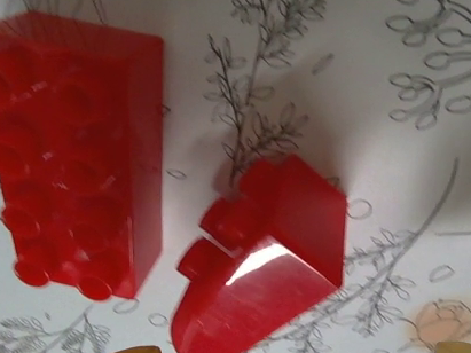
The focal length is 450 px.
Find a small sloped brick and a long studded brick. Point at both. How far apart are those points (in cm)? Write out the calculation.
Small sloped brick: pixel (267, 263), depth ≈ 8.5 cm
Long studded brick: pixel (67, 205), depth ≈ 9.9 cm
Gap across the image ≈ 4.7 cm
Depth gap = 9.9 - 8.5 = 1.4 cm
Distance = √(gap across the image² + depth gap²) = √(4.7² + 1.4²) = 4.9 cm
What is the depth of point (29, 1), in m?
0.097
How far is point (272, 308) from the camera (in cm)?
9.1
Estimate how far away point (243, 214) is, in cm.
9.0
